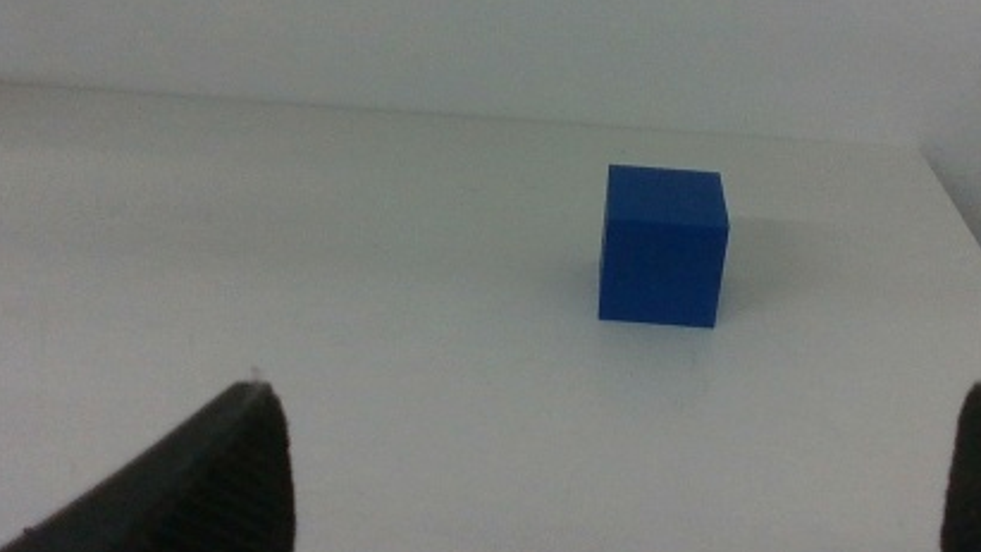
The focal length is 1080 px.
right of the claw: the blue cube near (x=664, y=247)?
Yes.
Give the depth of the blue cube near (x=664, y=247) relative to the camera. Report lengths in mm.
441 mm.
